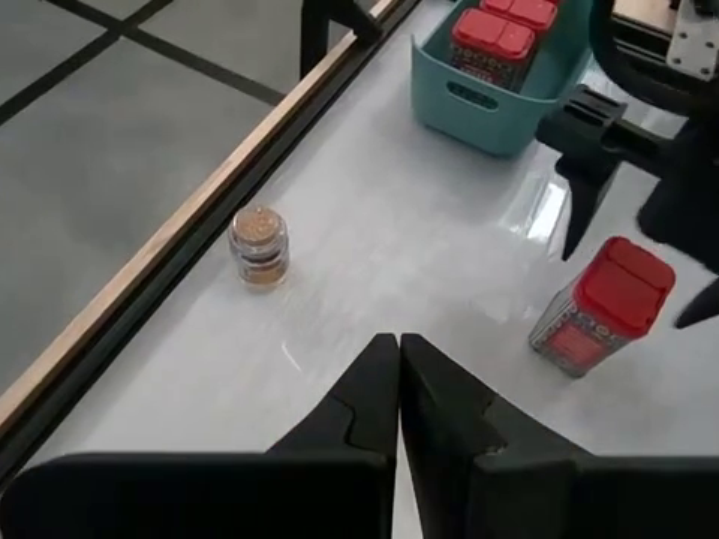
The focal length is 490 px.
depth of pixel (372, 360) (cm)	9
the teal bin seen at (489, 123) z-depth (cm)	42
farther one between pixel (542, 166) and pixel (161, 105)	pixel (161, 105)
